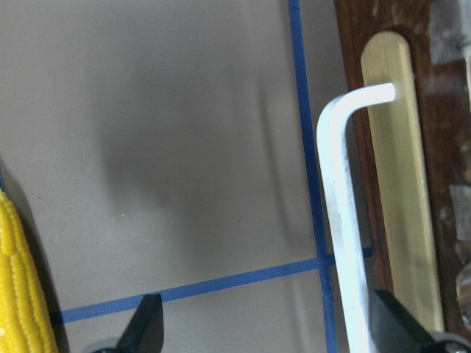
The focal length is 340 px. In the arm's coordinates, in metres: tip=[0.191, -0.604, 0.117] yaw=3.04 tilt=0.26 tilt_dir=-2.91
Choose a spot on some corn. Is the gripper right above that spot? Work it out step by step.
Corn: at (26, 332)
Where the gripper would land: (216, 243)
Offset right in the image ≈ -0.131 m
Offset up in the image ≈ -0.040 m
Image right, in the arm's axes = (cos(yaw), sin(yaw)) = (cos(3.04), sin(3.04)) = (-0.995, 0.101)
Image up, in the arm's axes = (-sin(yaw), cos(yaw)) = (-0.101, -0.995)
Move = offset right * image right + offset up * image up = -0.131 * (-0.995, 0.101) + (-0.040) * (-0.101, -0.995) = (0.134, 0.027) m
Target = tip + move = (0.191, -0.604) + (0.134, 0.027) = (0.325, -0.577) m
Distance to move = sqrt(0.134^2 + 0.027^2) = 0.137 m
Lined up (within 0.02 m)? 0.137 >= 0.02, so no
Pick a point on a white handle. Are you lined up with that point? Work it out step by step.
White handle: at (335, 114)
Where the gripper would land: (216, 243)
Offset right in the image ≈ 0.023 m
Offset up in the image ≈ 0.084 m
Image right, in the arm's axes = (cos(yaw), sin(yaw)) = (cos(3.04), sin(3.04)) = (-0.995, 0.101)
Image up, in the arm's axes = (-sin(yaw), cos(yaw)) = (-0.101, -0.995)
Move = offset right * image right + offset up * image up = 0.023 * (-0.995, 0.101) + 0.084 * (-0.101, -0.995) = (-0.031, -0.081) m
Target = tip + move = (0.191, -0.604) + (-0.031, -0.081) = (0.160, -0.685) m
Distance to move = sqrt((-0.031)^2 + (-0.081)^2) = 0.087 m
Lined up (within 0.02 m)? 0.087 >= 0.02, so no
